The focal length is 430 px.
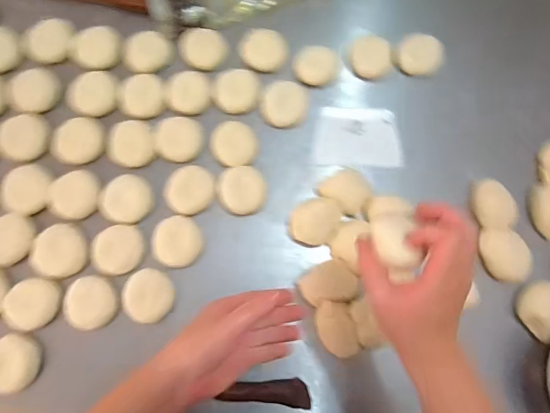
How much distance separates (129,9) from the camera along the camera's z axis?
696 millimetres

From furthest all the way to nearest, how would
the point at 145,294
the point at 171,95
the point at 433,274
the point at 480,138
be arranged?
the point at 480,138
the point at 171,95
the point at 145,294
the point at 433,274

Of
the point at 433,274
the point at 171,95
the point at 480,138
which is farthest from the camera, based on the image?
the point at 480,138

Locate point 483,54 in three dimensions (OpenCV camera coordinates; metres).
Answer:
(0.395, -0.290, 0.812)

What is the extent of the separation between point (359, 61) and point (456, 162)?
0.232 metres

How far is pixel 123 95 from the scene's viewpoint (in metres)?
0.623

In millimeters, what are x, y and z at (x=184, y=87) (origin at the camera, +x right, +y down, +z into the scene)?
(-137, -180, 626)

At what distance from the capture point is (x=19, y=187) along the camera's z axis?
0.590 meters

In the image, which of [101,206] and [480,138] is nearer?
[101,206]

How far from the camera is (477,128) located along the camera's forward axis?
692mm

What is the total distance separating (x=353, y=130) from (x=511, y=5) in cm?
41.3

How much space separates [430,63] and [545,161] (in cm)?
21.7

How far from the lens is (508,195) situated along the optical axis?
60.5 centimetres

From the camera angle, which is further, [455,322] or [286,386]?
[286,386]

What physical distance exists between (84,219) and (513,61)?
0.800m

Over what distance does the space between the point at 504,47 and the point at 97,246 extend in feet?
2.600

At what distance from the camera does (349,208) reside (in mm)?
601

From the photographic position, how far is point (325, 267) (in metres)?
0.569

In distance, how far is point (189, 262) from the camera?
0.589m

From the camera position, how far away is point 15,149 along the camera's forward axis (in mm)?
605

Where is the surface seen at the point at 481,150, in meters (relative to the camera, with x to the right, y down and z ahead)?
(0.328, -0.090, 0.690)

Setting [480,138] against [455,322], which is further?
[480,138]

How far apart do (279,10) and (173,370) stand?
0.569 meters
